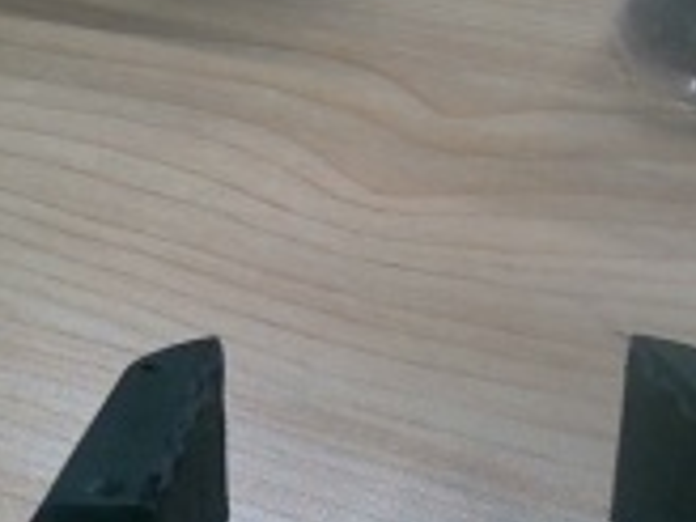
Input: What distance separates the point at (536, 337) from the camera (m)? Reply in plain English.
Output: It's roughly 0.146 m from the lens.
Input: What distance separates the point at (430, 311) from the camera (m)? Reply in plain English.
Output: It's roughly 0.153 m from the lens.
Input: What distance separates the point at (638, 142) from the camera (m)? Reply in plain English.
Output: It's roughly 0.174 m from the lens.
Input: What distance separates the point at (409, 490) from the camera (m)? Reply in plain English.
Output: It's roughly 0.130 m from the lens.
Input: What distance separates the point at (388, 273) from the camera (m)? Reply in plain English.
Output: It's roughly 0.160 m from the lens.
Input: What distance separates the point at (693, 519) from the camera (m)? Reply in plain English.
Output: It's roughly 0.081 m from the lens.
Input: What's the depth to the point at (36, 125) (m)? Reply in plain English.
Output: That's 0.208 m.
